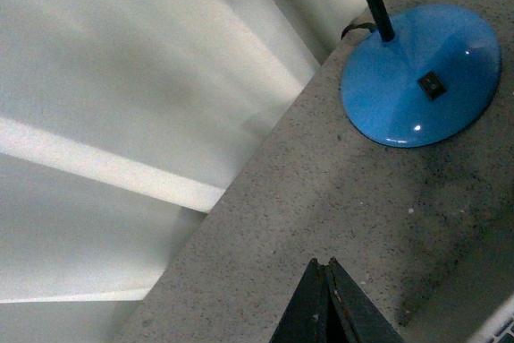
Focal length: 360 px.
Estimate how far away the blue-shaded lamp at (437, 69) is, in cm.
32.2
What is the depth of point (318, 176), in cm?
35.9
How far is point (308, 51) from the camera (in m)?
0.388
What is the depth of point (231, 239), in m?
0.394
